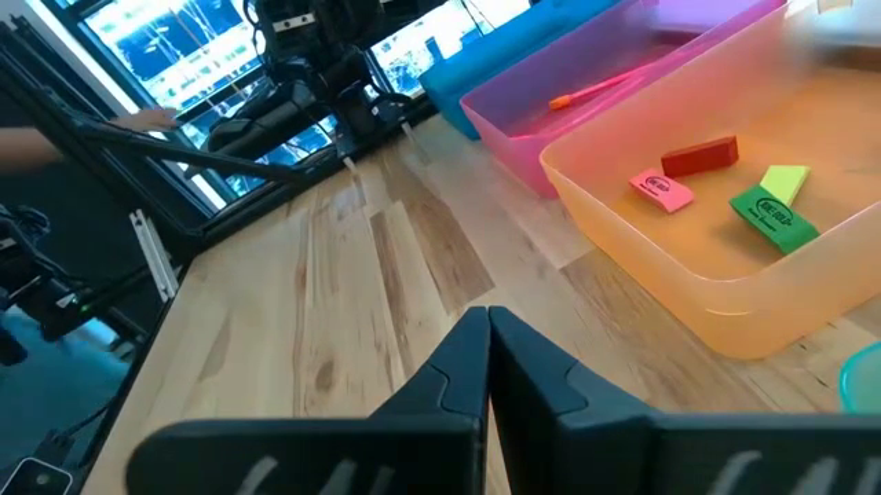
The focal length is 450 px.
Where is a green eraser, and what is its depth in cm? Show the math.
Position in the image: (763, 211)
Opposite edges: (762, 232), (785, 205)
Span in the image = √((785 − 762)² + (232 − 205)²) = 35 px
Real span ≈ 2.1 cm
Distance = focal length × real span / span in the image = 450 × 2.1 / 35 = 27.0 cm
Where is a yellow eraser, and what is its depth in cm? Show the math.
Position in the image: (785, 178)
Opposite edges: (768, 169), (800, 187)
Span in the image = √((800 − 768)² + (187 − 169)²) = 37 px
Real span ≈ 2.3 cm
Distance = focal length × real span / span in the image = 450 × 2.3 / 37 = 28.0 cm
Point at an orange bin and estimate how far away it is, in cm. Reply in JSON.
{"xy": [778, 88], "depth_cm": 35.2}
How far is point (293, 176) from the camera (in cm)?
71.4
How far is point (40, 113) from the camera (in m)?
0.575
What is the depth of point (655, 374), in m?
0.235
